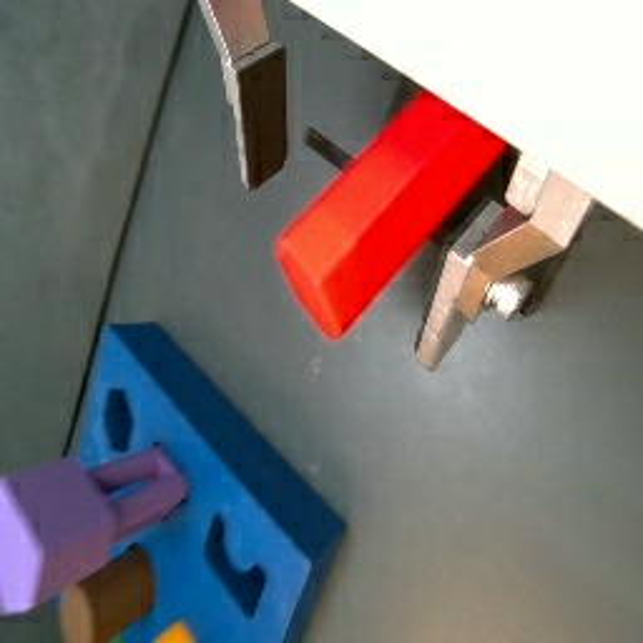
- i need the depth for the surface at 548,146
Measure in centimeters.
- roughly 6.7 cm
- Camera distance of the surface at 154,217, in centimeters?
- roughly 37.1 cm
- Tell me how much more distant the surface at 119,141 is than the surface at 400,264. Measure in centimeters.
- roughly 20.3 cm
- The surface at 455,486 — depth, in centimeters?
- roughly 23.6 cm
